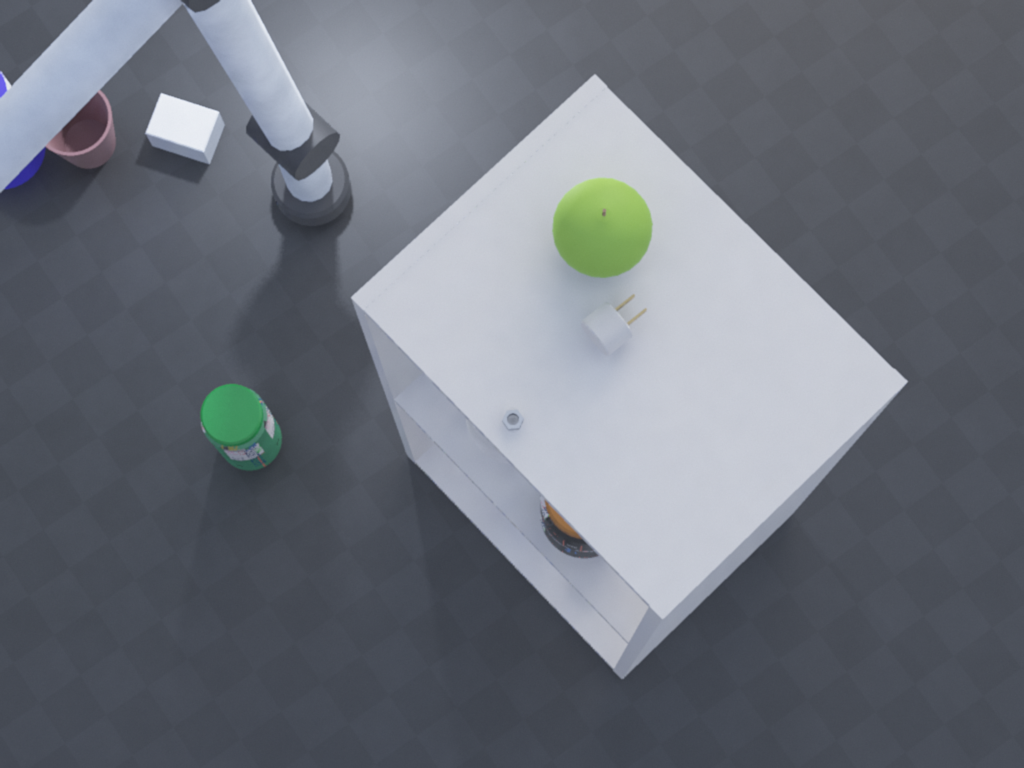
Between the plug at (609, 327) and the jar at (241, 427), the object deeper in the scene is the jar.
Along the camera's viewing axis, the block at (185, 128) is 2.08m out.
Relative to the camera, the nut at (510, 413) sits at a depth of 1.40m.
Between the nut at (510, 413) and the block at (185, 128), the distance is 0.81m.
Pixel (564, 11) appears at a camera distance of 2.15m.
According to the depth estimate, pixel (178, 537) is 2.04m from the camera.
